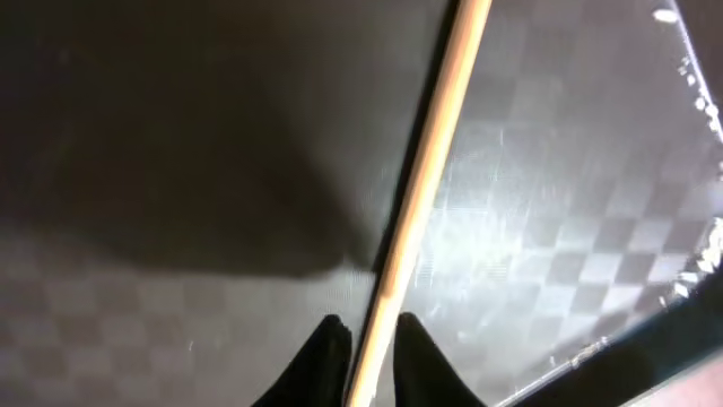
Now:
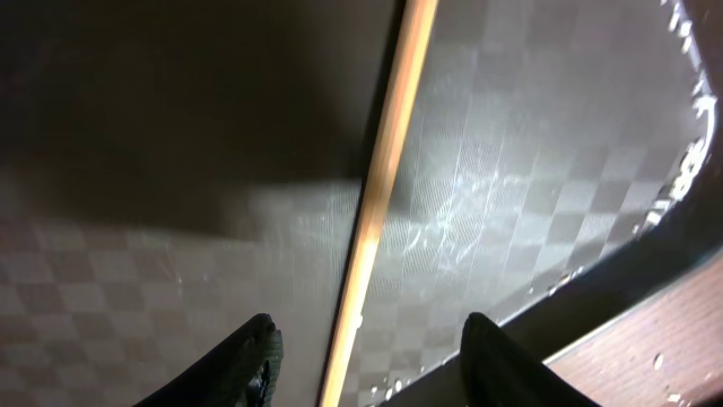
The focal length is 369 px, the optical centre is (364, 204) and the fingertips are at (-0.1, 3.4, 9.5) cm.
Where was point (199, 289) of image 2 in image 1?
[210, 355]
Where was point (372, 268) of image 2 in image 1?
[392, 333]
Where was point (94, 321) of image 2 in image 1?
[98, 386]
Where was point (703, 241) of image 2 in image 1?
out of view
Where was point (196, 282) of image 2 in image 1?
[207, 347]
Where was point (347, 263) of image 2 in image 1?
[364, 332]
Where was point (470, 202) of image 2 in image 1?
[491, 274]
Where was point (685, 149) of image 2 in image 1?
[712, 222]
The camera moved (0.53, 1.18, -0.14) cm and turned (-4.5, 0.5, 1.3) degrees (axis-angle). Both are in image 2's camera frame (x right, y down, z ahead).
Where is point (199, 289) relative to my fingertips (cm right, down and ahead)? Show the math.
Match in image 1: (210, 355)
Lens distortion: small
Corrected for the turn = (210, 355) rotated by (4.5, -0.5, -1.3) degrees = (214, 326)
Disparity in y = 326 − 289 = 37 px
Pixels from centre = 326 − 204 = 122 px
Depth = (focal length × move down − pixels from centre × move ahead) ÷ disparity = (369 × 1.18 − 122 × (-0.14)) ÷ 37 = (435.42 − (-17.08)) ÷ 37 = 452.5 ÷ 37 = 12.2 cm
Right of the camera = (x − centre x) × depth ÷ focal length = (199 − 364) × 12.2 ÷ 369 = -5.5 cm
Down from the camera = (y − centre y) × depth ÷ focal length = (289 − 204) × 12.2 ÷ 369 = 2.8 cm
Offset = (right, down, depth) − fingertips = (-5.5, 2.8, 12.2) − (-0.1, 3.4, 9.5) = (-5.4, -0.6, 2.7) cm
Between the fingers? no
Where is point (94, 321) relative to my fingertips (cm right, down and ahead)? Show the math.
Match in image 1: (98, 386)
Lens distortion: small
Corrected for the turn = (98, 386) rotated by (4.5, -0.5, -1.3) degrees = (106, 358)
Disparity in y = 358 − 321 = 37 px
Pixels from centre = 358 − 204 = 154 px
Depth = (focal length × move down − pixels from centre × move ahead) ÷ disparity = (369 × 1.18 − 154 × (-0.14)) ÷ 37 = (435.42 − (-21.56)) ÷ 37 = 456.98 ÷ 37 = 12.4 cm
Right of the camera = (x − centre x) × depth ÷ focal length = (94 − 364) × 12.4 ÷ 369 = -9.1 cm
Down from the camera = (y − centre y) × depth ÷ focal length = (321 − 204) × 12.4 ÷ 369 = 3.9 cm
Offset = (right, down, depth) − fingertips = (-9.1, 3.9, 12.4) − (-0.1, 3.4, 9.5) = (-9.0, 0.5, 2.9) cm
Between the fingers? no
